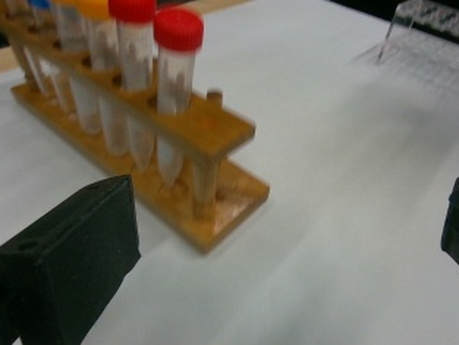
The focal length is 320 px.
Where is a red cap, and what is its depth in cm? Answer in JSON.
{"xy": [178, 24], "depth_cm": 14.1}
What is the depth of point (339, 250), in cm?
21.7
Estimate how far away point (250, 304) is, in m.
0.184
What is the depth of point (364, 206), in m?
0.248
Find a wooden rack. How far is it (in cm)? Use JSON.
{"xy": [236, 191], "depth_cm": 22.3}
